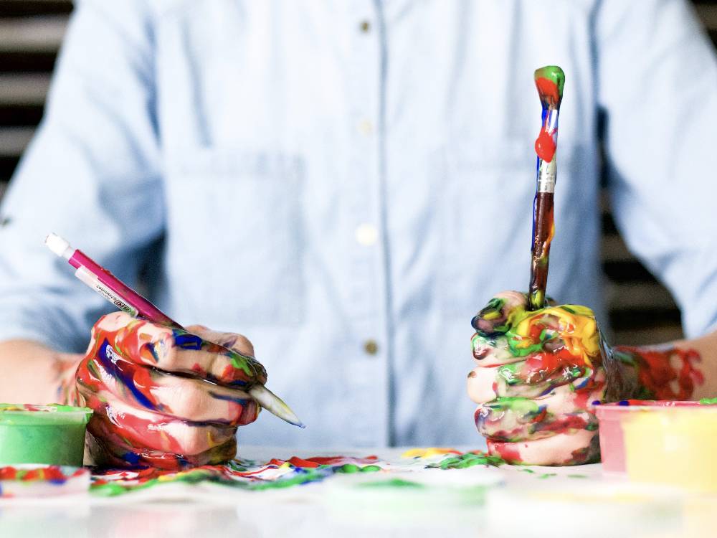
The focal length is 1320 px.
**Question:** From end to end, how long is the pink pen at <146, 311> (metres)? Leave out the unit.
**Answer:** 0.154

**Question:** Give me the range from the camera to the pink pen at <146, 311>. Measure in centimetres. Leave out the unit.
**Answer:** 64.0

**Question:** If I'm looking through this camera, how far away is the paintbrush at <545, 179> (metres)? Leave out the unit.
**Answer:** 0.641

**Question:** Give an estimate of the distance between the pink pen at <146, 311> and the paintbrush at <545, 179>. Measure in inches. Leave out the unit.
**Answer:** 8.0

